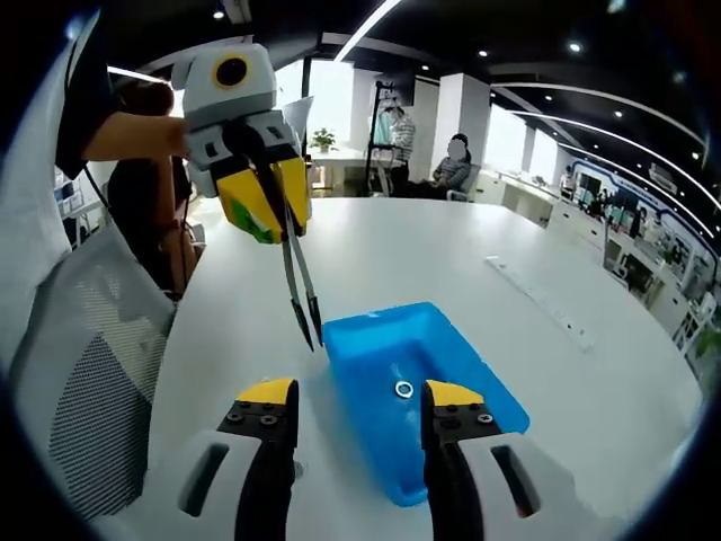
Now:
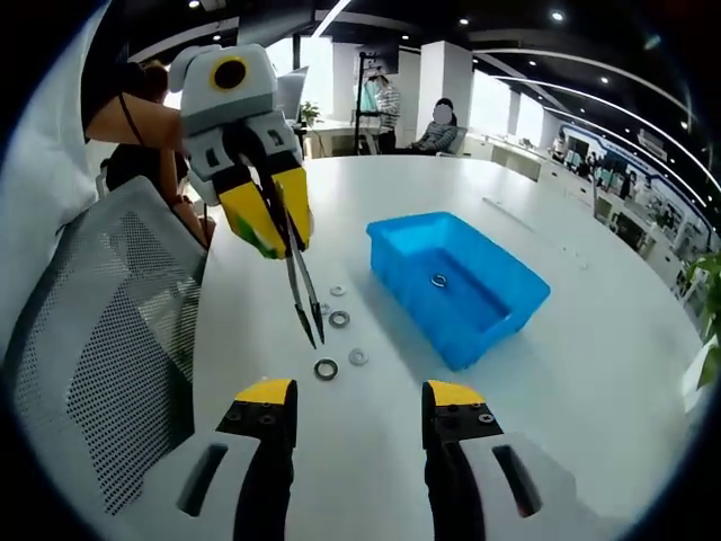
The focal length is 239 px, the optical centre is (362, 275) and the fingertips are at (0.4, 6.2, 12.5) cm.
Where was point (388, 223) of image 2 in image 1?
[349, 322]
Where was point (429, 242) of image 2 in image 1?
[404, 336]
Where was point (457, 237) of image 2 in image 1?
[437, 333]
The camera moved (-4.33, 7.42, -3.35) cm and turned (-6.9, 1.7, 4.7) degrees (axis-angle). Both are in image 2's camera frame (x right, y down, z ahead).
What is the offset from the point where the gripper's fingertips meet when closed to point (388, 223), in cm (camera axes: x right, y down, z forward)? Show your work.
Same point in image 1: (349, 322)
Lens distortion: small
With the camera's turn undone = (349, 322) rotated by (6.9, -1.7, -4.7) degrees = (345, 294)
Shift in y = 294 − 223 = 71 px
Pixels from centre = 294 − 275 = 19 px
Depth = (focal length × move down − pixels from centre × move ahead) / shift = (239 × 7.42 − 19 × (-3.35)) / 71 = (1773.38 − (-63.65)) / 71 = 1837.03 / 71 = 25.9 cm
Right of the camera = (x − centre x) × depth / focal length = (388 − 362) × 25.9 / 239 = 2.8 cm
Down from the camera = (y − centre y) × depth / focal length = (223 − 275) × 25.9 / 239 = -5.6 cm
From the fingertips = (right, down, depth) − fingertips = (2.8, -5.6, 25.9) − (0.4, 6.2, 12.5) = (2.4, -11.8, 13.4) cm
Is that point where the fingertips would close? no
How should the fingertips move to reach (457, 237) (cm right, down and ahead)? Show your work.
Same point in image 1: (437, 333)
Lens distortion: too large to triangulate
Estimated depth ≈ 27.5 cm
Right of the camera ≈ 11.7 cm
Down from the camera ≈ -4.8 cm
From the fingertips = (right, down, depth) − fingertips = (11.7, -4.8, 27.5) − (0.4, 6.2, 12.5) = (11.3, -11.0, 15.0) cm
Is that point where the fingertips would close? no
